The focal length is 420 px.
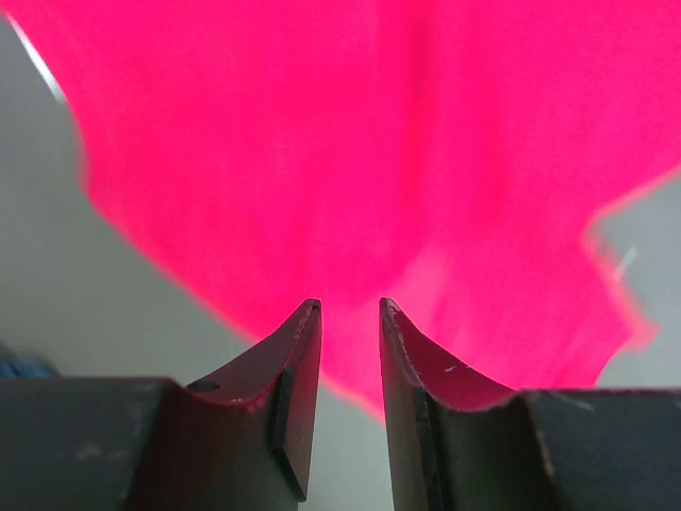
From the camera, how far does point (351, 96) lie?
0.734 feet

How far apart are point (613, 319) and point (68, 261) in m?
0.348

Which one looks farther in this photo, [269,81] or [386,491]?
[386,491]

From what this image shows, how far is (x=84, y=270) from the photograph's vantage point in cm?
24.6

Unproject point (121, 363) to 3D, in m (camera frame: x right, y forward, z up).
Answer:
(-0.144, 0.265, -0.069)

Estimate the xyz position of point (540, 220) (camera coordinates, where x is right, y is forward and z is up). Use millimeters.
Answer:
(118, 252, 21)

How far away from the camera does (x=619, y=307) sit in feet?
0.901

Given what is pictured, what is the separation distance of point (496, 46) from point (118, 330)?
27.7 cm

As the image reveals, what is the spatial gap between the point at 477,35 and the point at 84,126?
216mm

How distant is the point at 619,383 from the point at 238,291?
27.3cm

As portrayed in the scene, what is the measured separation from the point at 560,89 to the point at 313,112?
0.140 metres

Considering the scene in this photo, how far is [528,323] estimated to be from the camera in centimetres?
27.1

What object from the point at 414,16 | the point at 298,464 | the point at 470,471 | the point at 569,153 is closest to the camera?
the point at 470,471

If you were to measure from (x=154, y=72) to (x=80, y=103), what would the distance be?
0.044 metres

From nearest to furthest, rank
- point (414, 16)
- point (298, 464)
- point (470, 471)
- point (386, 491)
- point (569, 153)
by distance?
point (470, 471)
point (298, 464)
point (414, 16)
point (569, 153)
point (386, 491)

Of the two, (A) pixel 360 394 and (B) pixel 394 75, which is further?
(A) pixel 360 394

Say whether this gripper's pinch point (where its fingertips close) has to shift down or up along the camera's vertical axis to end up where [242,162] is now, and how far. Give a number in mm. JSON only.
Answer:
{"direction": "up", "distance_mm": 71}

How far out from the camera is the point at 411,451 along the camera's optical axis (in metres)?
0.068

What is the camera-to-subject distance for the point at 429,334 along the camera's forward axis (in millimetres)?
271

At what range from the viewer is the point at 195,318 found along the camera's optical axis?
25.9 cm

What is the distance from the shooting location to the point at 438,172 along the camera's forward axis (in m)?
0.240

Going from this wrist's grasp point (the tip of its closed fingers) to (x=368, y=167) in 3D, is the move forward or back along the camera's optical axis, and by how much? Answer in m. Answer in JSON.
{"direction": "forward", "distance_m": 0.087}

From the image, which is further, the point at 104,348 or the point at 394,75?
the point at 104,348

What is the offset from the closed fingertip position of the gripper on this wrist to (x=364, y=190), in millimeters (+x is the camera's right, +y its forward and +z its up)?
(10, 91, 57)

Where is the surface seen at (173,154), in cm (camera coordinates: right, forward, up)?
(-9.5, 22.8, 5.6)

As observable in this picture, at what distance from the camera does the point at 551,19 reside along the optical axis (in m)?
0.221

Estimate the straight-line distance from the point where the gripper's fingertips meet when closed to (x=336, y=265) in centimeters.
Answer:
10.5
